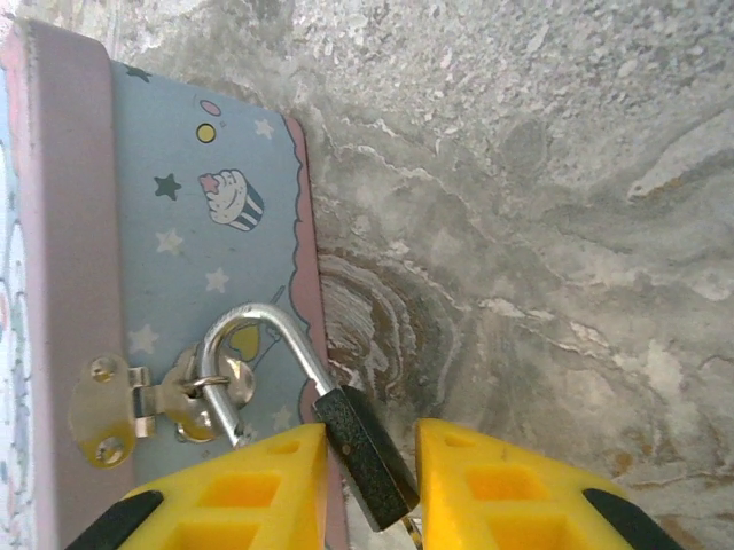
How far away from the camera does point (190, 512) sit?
2.37 inches

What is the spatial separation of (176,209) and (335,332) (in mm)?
58

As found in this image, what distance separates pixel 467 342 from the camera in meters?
0.107

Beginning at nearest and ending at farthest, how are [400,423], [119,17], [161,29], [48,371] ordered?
[48,371] → [400,423] → [161,29] → [119,17]

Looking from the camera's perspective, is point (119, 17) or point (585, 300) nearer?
point (585, 300)

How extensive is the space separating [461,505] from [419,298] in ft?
0.202

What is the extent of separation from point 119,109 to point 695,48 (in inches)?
4.66

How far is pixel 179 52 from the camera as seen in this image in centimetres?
20.6

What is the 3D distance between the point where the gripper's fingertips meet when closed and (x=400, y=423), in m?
0.029

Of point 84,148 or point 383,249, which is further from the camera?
point 383,249

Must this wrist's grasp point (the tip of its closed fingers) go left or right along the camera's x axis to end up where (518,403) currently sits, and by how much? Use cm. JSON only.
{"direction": "right", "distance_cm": 3.2}

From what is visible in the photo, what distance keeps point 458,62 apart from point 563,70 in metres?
0.027

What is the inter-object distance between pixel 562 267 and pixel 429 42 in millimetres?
67

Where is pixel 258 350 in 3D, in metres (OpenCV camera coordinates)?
(-0.029, 0.019, 0.116)

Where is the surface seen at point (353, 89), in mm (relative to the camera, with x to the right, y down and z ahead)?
(-4, -55, 132)

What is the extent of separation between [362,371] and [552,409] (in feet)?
0.177

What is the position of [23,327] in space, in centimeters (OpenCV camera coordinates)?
(-6.6, 1.0, 8.5)

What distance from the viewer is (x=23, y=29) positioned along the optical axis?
0.302 feet

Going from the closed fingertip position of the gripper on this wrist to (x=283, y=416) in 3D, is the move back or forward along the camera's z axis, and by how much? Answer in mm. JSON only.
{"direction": "forward", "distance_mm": 24}

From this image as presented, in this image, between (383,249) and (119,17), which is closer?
(383,249)

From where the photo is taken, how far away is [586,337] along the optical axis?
0.090 m

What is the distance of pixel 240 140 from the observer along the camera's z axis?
0.418 feet

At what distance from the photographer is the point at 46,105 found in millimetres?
91

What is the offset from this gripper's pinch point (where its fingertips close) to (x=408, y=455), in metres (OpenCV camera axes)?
(0.010, 0.013, 0.026)

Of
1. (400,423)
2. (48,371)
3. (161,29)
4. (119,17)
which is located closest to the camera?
(48,371)

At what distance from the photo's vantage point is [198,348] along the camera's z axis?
10.3 cm

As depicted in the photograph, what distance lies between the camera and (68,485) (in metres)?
0.082
